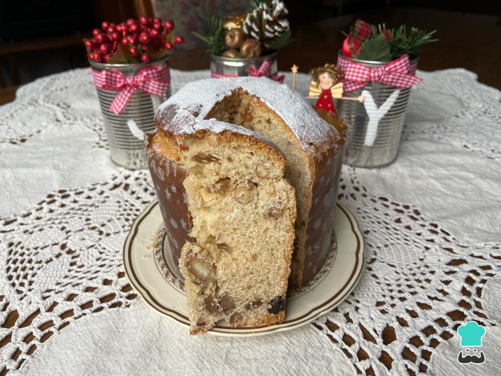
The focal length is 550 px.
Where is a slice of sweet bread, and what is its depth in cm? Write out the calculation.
Pixel: (235, 227)
Endpoints: (231, 125), (240, 324)
Size in the image = sqrt((240 - 231)**2 + (324 - 125)**2) = 199 px
Actual size ~ 13.1 cm
Distance from the camera = focal length * actual size / size in the image = 550 * 13.1 / 199 = 36.2 cm
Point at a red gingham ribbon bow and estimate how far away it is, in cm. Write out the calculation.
Pixel: (377, 75)
Endpoints: (345, 74), (421, 80)
Size in the image = sqrt((421 - 345)**2 + (80 - 74)**2) = 76 px
Actual size ~ 7.1 cm
Distance from the camera = focal length * actual size / size in the image = 550 * 7.1 / 76 = 51.4 cm
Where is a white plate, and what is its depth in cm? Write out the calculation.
Pixel: (299, 303)
Endpoints: (125, 269), (357, 278)
Size in the image = sqrt((357 - 125)**2 + (278 - 269)**2) = 232 px
Actual size ~ 17.3 cm
Distance from the camera = focal length * actual size / size in the image = 550 * 17.3 / 232 = 41.0 cm
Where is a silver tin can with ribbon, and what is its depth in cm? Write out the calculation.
Pixel: (374, 131)
Endpoints: (365, 167), (385, 62)
Size in the image = sqrt((385 - 365)**2 + (167 - 62)**2) = 107 px
Actual size ~ 10.5 cm
Distance from the camera = focal length * actual size / size in the image = 550 * 10.5 / 107 = 54.0 cm
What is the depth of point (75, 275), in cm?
42.7
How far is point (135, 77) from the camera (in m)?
0.515
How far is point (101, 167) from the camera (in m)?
0.568
